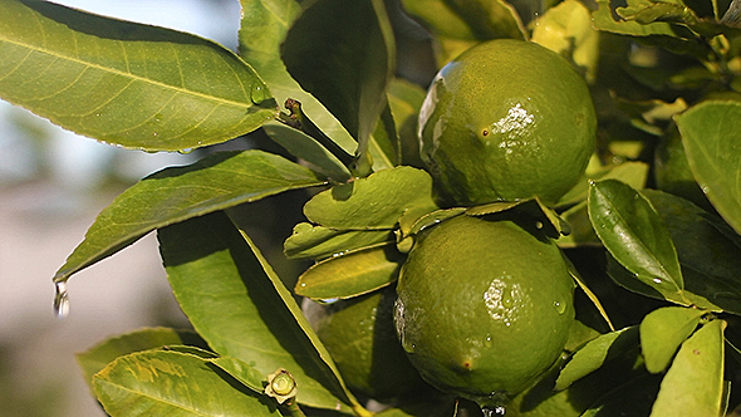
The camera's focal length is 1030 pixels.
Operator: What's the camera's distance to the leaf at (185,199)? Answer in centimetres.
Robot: By my estimate, the leaf at (185,199) is 32.1 centimetres from the camera.
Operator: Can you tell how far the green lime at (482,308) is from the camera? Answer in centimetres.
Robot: The green lime at (482,308) lies at roughly 30.2 centimetres from the camera.
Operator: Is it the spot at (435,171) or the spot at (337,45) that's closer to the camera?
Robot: For the spot at (435,171) versus the spot at (337,45), closer to the camera is the spot at (337,45).
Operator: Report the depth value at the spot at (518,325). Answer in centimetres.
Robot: By my estimate, the spot at (518,325) is 30.3 centimetres from the camera.
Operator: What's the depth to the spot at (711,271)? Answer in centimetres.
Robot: The camera sees the spot at (711,271) at a depth of 31.8 centimetres.
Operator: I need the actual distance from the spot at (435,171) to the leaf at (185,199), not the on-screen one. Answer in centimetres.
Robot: The segment joining the spot at (435,171) and the leaf at (185,199) has a length of 8.1 centimetres.
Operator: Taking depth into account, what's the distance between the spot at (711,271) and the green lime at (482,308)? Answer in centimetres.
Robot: The Euclidean distance from the spot at (711,271) to the green lime at (482,308) measures 7.5 centimetres.
